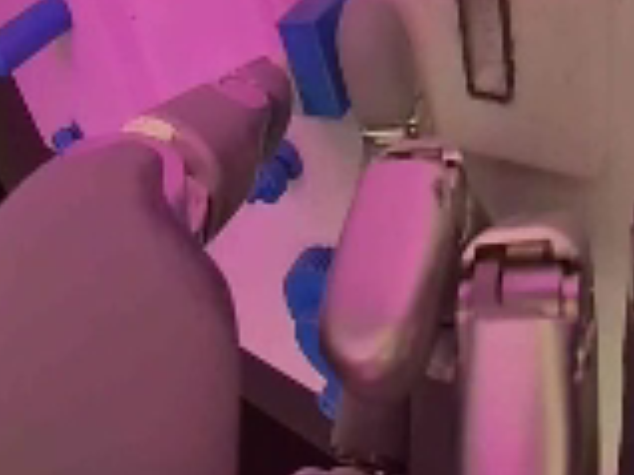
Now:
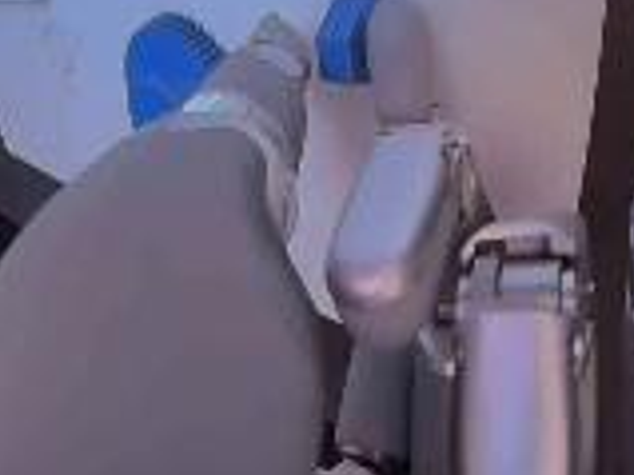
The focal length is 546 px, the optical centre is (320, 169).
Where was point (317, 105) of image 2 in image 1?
hidden
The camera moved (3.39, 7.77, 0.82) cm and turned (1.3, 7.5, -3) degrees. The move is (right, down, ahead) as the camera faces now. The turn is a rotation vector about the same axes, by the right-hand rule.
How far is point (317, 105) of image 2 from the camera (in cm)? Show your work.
Same point in image 1: hidden, so can't triangulate
Depth ≈ 17.8 cm
